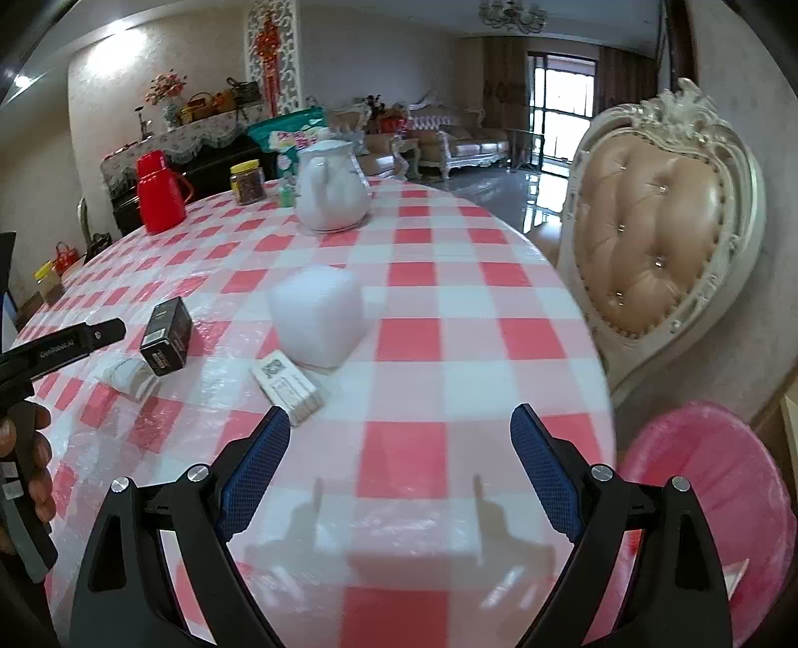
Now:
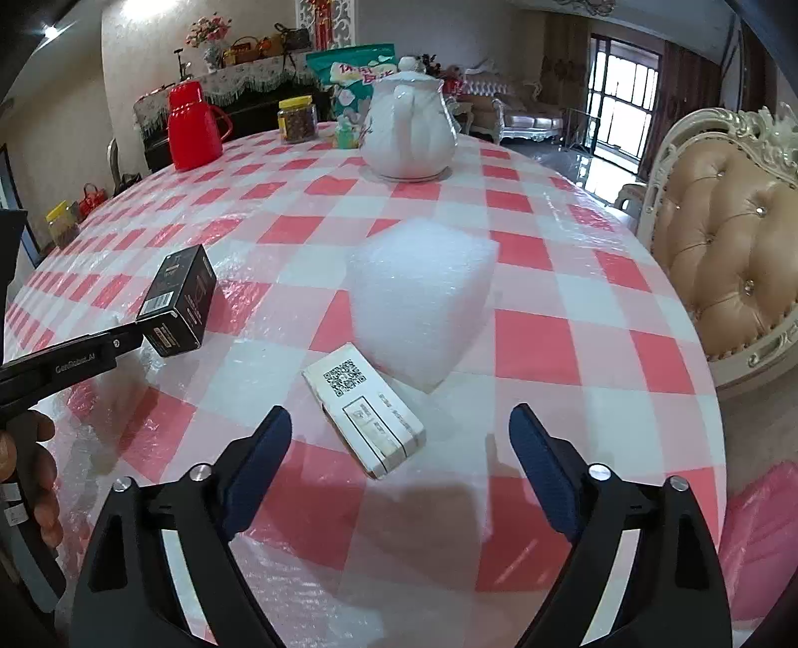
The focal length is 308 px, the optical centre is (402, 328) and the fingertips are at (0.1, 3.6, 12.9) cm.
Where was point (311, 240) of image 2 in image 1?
[259, 287]
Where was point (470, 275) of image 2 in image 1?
[332, 298]
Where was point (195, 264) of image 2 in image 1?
[177, 310]
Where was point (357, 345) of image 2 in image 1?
[282, 350]
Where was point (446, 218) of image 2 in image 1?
[356, 259]
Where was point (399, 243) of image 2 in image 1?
[294, 283]
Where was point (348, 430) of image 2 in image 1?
[275, 398]
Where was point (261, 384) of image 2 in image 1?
[226, 383]
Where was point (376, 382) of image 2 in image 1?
[291, 369]
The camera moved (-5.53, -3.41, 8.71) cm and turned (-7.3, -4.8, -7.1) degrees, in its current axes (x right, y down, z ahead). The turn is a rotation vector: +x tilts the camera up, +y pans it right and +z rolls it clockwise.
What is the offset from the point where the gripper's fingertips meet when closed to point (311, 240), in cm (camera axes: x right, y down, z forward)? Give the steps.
Match in image 1: (259, 287)
Lens distortion: too large to triangulate
Depth by eye: about 27.3 cm
Right of the camera: about -8.5 cm
Down from the camera: about -8.4 cm
From the fingertips = (right, down, depth) - fingertips = (-8.5, -8.4, 27.3) - (0.1, 3.6, 12.9) = (-8.6, -12.0, 14.4) cm
If I closed now, would that point be between the fingertips? no
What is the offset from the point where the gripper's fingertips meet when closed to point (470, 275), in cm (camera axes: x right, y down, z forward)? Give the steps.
Match in image 1: (332, 298)
Lens distortion: small
With the camera's turn undone = (332, 298) rotated by (7.3, 4.8, 7.1) degrees = (364, 252)
Shift in x = 364 - 470 = -106 px
Pixels from centre = 364 - 402 = -38 px
Depth = (focal length * move right - pixels from centre * move ahead) / shift = (308 * (-5.53) - (-38) * 8.71) / (-106) = (-1703.24 - (-330.98)) / (-106) = -1372.26 / (-106) = 12.9 cm
Right of the camera = (x - centre x) * depth / focal length = (470 - 402) * 12.9 / 308 = 2.8 cm
Down from the camera = (y - centre y) * depth / focal length = (275 - 328) * 12.9 / 308 = -2.2 cm
From the fingertips = (right, down, depth) - fingertips = (2.8, -2.2, 12.9) - (0.1, 3.6, 12.9) = (2.7, -5.8, 0.0) cm
If I closed now, would that point be between the fingertips? no
